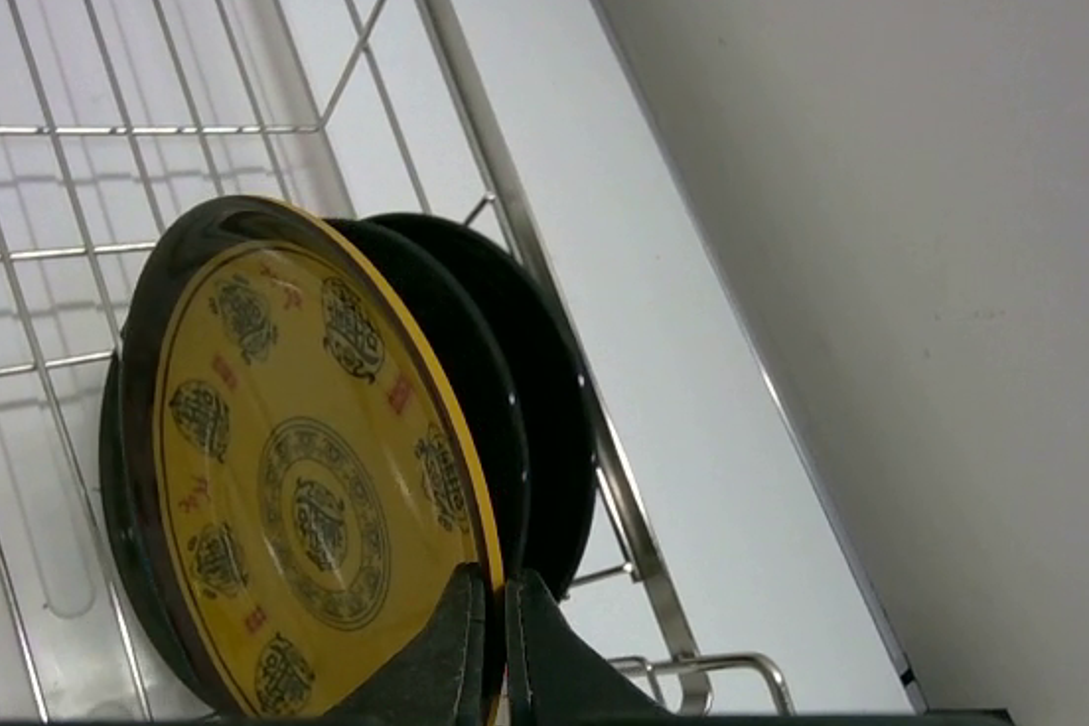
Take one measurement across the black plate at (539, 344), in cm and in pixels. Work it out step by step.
Real size ≈ 10.1 cm
Edges: (446, 221), (587, 534)
Size in the image = sqrt((587 - 446)^2 + (534 - 221)^2) = 343 px
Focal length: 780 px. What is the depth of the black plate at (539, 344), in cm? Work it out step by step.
Distance = focal length * real size / size in the image = 780 * 10.1 / 343 = 23.0 cm
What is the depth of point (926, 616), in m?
0.535
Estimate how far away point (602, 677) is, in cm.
9.2
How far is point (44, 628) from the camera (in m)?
0.261
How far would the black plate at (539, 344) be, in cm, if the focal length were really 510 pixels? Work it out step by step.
Distance = focal length * real size / size in the image = 510 * 10.1 / 343 = 15.0 cm
